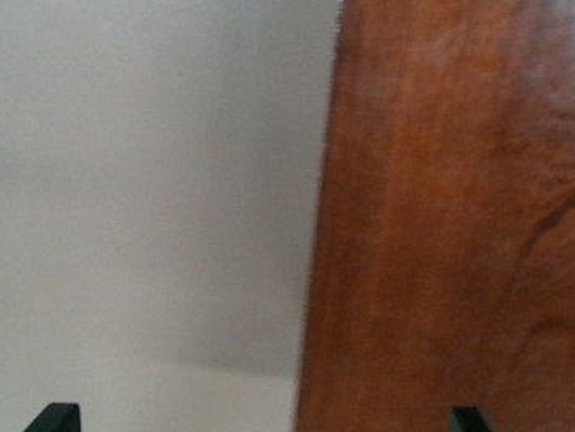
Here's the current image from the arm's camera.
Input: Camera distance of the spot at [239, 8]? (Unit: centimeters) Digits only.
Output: 54.9
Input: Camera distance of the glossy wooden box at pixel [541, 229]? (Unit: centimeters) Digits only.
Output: 36.2
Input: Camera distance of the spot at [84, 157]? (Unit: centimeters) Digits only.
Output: 60.6
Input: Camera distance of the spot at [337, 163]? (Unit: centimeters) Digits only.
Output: 36.4
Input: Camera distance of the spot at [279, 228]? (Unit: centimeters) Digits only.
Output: 60.5
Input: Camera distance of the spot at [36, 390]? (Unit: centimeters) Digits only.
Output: 69.3
